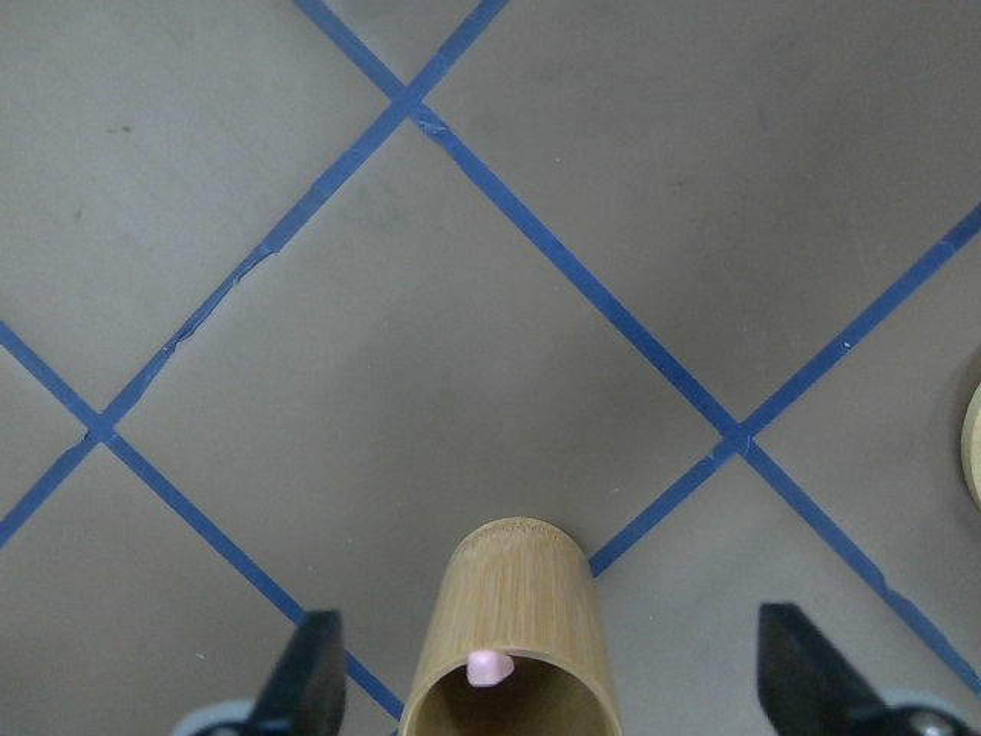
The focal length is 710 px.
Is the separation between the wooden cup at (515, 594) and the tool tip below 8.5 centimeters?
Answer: No.
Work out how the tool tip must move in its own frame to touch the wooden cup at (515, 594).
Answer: 0.4 centimeters to the left, then 4.6 centimeters down, then 12.7 centimeters forward.
